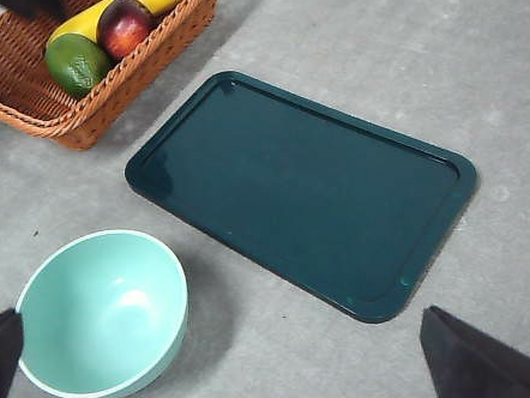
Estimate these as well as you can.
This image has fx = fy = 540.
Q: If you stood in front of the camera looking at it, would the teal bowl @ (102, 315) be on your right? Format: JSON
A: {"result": "yes"}
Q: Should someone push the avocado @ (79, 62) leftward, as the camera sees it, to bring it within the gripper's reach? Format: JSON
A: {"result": "no"}
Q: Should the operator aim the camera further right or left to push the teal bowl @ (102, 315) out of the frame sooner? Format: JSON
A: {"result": "right"}
